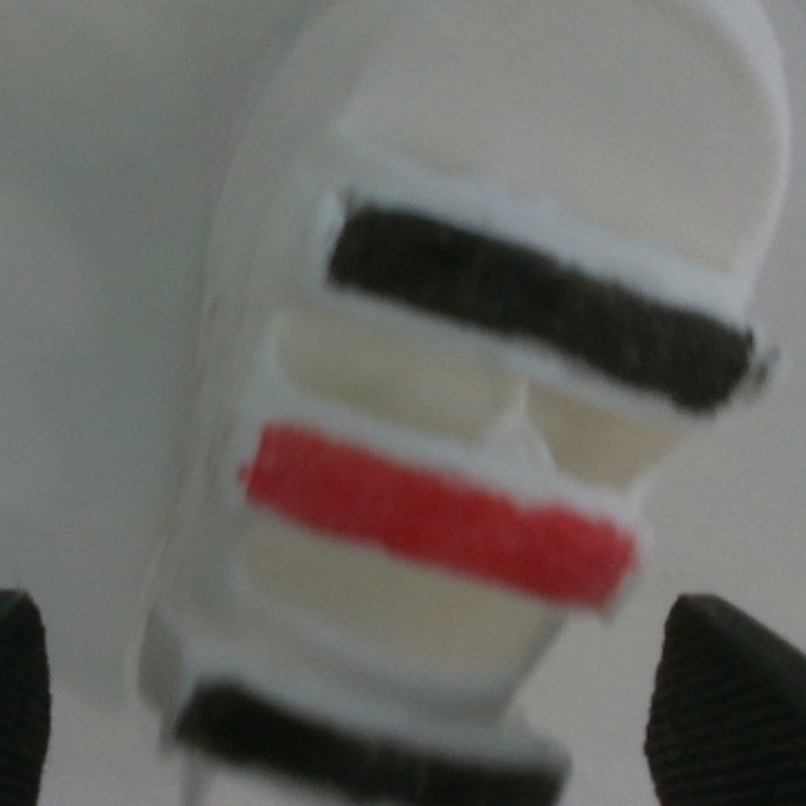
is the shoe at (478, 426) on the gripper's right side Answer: Yes
